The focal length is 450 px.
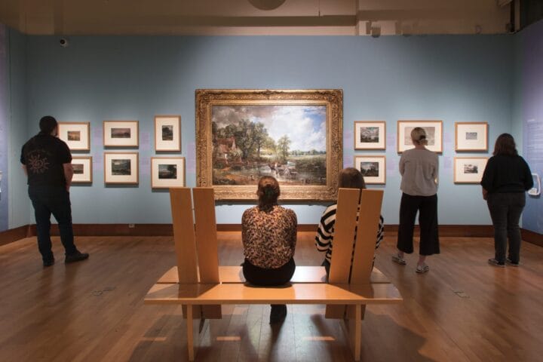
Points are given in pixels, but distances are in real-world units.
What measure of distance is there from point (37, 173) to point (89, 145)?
345cm

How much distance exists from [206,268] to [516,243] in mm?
5841

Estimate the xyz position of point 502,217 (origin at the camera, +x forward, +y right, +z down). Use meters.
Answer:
(7.62, 3.93, 0.62)

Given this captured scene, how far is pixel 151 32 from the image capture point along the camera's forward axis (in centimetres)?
1102

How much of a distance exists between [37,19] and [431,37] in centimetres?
962

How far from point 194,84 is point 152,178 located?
8.31 ft

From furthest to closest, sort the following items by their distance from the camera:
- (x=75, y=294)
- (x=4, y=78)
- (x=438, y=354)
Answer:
(x=4, y=78)
(x=75, y=294)
(x=438, y=354)

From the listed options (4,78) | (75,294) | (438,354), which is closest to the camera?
(438,354)

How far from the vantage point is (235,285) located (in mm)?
4484

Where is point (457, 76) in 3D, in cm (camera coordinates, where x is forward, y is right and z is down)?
(1083, 450, -253)

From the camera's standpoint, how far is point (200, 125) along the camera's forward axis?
1091cm

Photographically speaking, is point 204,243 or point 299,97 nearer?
point 204,243

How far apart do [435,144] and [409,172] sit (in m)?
3.88

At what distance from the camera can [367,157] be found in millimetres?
10898

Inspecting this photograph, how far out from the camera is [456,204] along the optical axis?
1085cm

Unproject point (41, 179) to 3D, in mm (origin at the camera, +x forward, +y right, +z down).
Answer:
(7684, -3941, -32)

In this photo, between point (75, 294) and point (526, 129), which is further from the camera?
point (526, 129)

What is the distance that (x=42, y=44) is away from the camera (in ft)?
36.0

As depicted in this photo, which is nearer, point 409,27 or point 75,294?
point 75,294

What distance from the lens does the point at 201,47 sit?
1095 cm

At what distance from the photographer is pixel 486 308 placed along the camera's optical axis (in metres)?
5.56

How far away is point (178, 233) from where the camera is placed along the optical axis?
4344mm

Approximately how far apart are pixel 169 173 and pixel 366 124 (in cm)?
495
